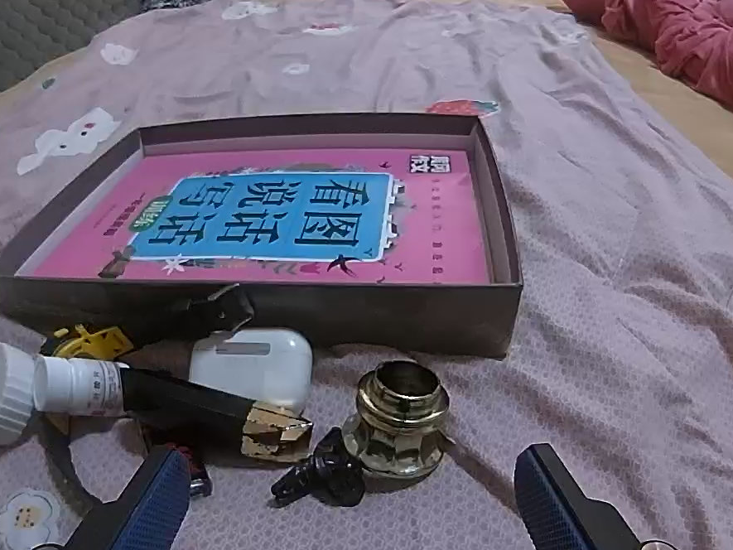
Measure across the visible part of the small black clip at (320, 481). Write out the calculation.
Real span: about 2.4 cm
Opposite edges: (302, 462), (345, 507)
Span in the image = sqrt((345 - 302)^2 + (507 - 462)^2) = 62 px
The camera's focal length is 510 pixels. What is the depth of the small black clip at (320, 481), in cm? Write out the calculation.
Depth = focal length * real span / span in the image = 510 * 2.4 / 62 = 19.7 cm
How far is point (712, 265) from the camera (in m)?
0.279
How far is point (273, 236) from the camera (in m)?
0.308
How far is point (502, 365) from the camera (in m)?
0.225
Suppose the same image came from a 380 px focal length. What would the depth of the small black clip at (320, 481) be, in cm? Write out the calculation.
Depth = focal length * real span / span in the image = 380 * 2.4 / 62 = 14.7 cm
